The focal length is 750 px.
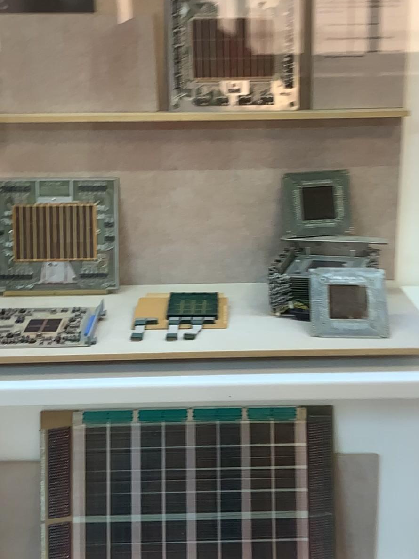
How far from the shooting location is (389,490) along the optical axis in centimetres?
143

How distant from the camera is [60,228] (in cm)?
122

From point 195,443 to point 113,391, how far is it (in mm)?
422

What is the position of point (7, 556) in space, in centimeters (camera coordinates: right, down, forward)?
(-38, 53, 149)

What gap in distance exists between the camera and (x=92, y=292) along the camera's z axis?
4.05 feet

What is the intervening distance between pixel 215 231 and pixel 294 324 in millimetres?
245

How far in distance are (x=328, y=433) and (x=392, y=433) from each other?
0.12 meters

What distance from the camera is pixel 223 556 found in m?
1.39

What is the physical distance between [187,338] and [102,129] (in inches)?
15.1

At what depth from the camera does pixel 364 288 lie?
106 centimetres

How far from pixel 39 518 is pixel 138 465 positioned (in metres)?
0.21

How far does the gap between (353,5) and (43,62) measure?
1.60 ft

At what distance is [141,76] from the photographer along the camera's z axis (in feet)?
3.88

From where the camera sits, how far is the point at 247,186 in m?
1.22

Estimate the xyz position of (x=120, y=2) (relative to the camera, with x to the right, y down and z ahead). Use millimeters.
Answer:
(-137, -426, 1135)

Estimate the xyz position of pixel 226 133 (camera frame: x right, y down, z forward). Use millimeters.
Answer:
(27, -235, 1196)

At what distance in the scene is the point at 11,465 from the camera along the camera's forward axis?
1.43m

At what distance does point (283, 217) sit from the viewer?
122cm
